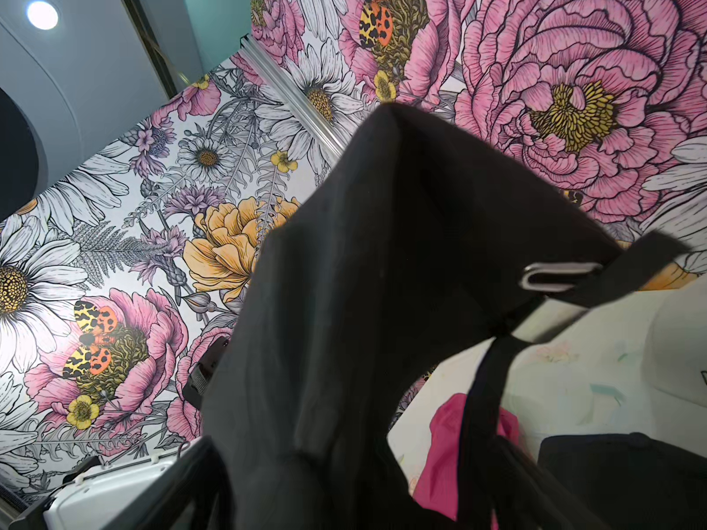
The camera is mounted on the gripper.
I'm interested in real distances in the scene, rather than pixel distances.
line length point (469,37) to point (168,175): 67 cm.
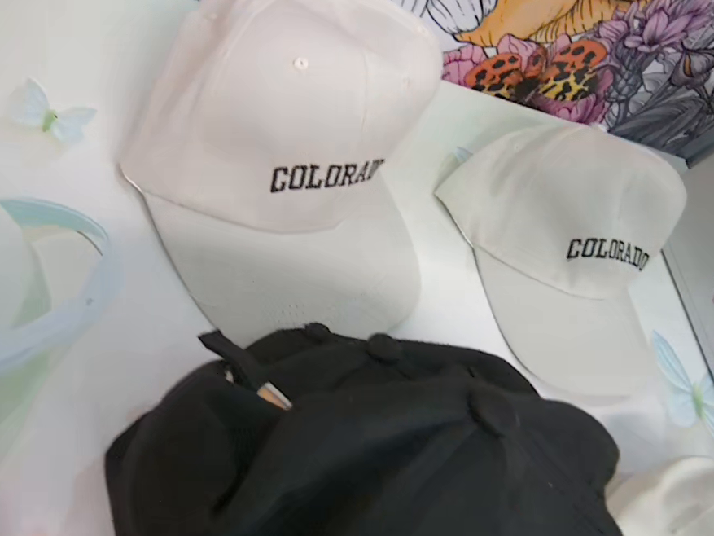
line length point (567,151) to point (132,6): 34 cm.
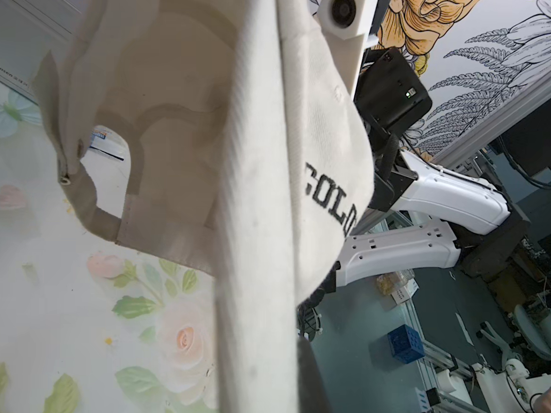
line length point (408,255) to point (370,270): 6 cm.
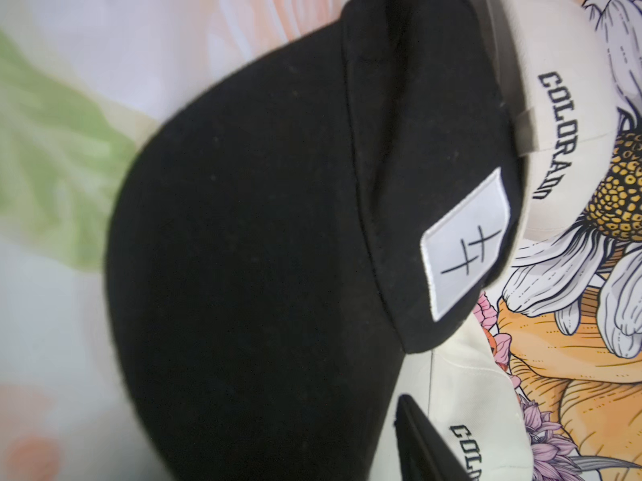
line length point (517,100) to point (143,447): 17 cm.
